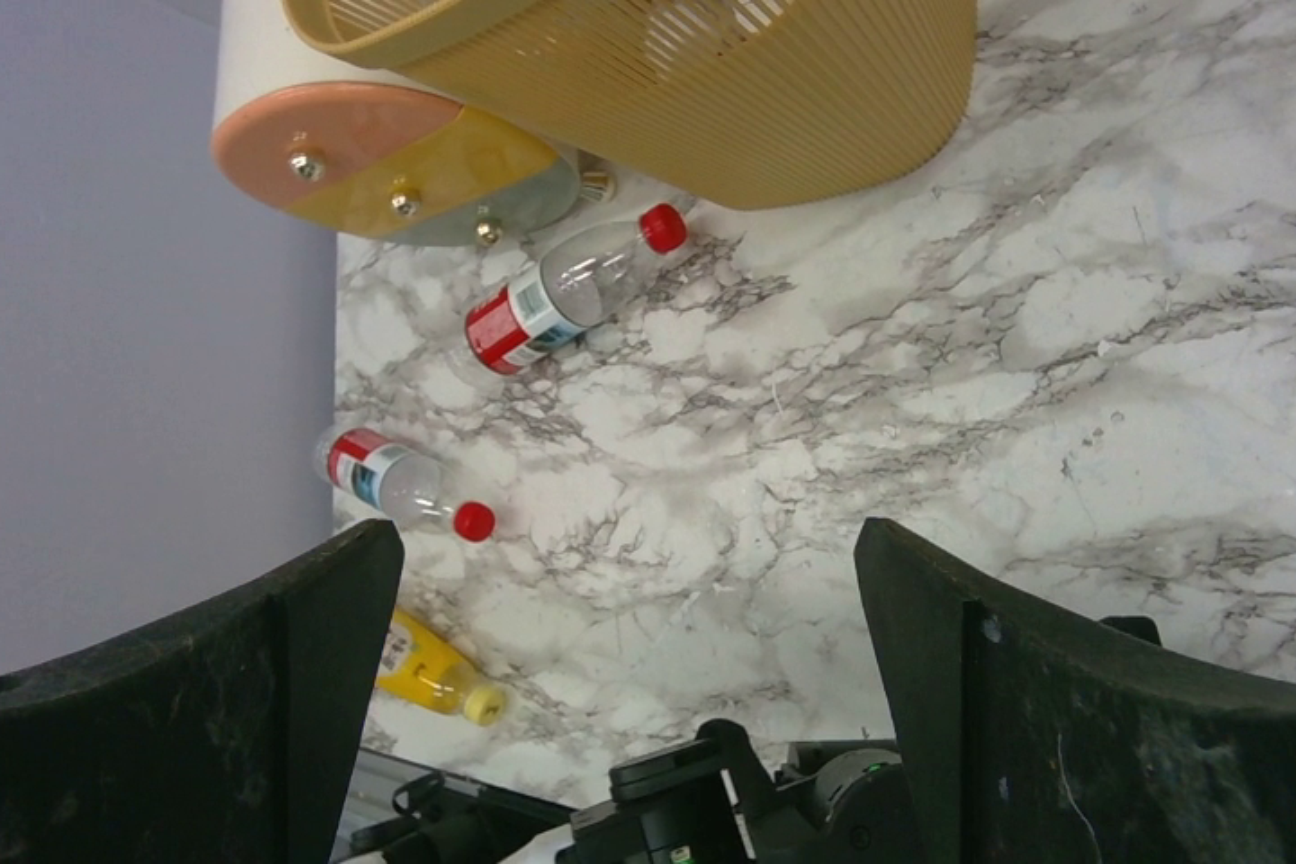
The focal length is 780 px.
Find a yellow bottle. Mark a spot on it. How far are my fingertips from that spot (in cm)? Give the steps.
Where the fingertips would meet: pixel (623, 533), depth: about 14.9 cm
Yellow bottle: pixel (427, 674), depth: about 65.0 cm
Forward = object depth - fingertip depth = 65.0 - 14.9 = 50.1 cm
Right of the fingertips: about -18.7 cm
Down from the fingertips: about 17.9 cm
Straight-line distance = sqrt(forward^2 + right^2 + down^2) = sqrt(50.1^2 + (-18.7)^2 + 17.9^2) = 56.4 cm
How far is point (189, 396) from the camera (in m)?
0.764
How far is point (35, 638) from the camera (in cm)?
65.2
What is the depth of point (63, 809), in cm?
6.4
